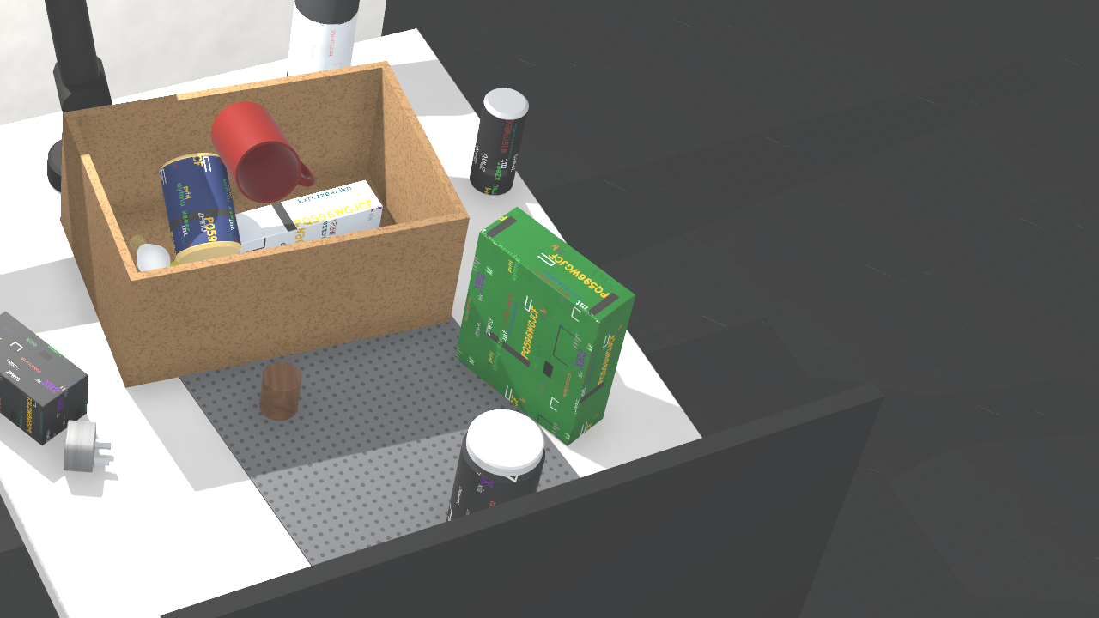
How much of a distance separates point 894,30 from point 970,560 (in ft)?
3.98

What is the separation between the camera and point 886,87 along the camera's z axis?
178.55 inches

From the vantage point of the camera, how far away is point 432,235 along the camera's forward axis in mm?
2770

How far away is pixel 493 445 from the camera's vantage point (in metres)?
2.58

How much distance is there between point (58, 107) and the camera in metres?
3.17

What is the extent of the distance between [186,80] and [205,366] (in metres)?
0.59

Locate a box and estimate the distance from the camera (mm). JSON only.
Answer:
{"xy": [543, 325], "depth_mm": 2718}

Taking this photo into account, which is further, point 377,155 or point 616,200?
point 616,200

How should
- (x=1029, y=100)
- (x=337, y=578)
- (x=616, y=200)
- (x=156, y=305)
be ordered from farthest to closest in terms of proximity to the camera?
1. (x=1029, y=100)
2. (x=616, y=200)
3. (x=156, y=305)
4. (x=337, y=578)

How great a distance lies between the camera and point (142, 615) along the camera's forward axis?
2561mm

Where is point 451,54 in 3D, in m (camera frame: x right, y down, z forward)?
(-0.170, -0.441, 4.413)

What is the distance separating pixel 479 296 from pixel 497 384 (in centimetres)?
11.5

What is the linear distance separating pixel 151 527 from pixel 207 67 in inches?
32.05

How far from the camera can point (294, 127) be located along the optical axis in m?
2.93

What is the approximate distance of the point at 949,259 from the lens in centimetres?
426.0

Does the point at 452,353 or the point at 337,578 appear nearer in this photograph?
the point at 337,578

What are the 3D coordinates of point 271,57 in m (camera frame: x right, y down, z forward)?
(-0.360, -0.325, 3.295)

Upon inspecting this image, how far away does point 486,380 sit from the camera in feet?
9.31
